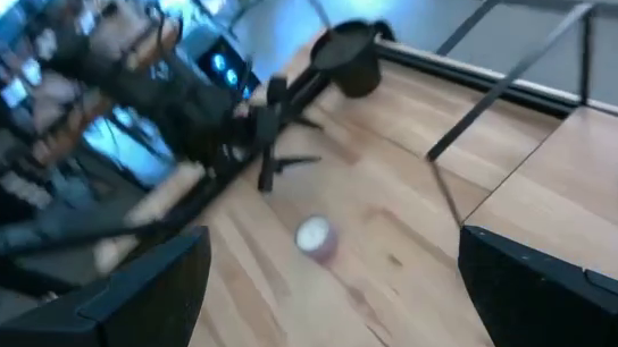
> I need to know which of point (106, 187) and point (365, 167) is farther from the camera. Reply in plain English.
Point (106, 187), by depth.
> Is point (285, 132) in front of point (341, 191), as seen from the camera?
no
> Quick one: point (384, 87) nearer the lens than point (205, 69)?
yes
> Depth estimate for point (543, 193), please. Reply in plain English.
That's 38.9 centimeters.
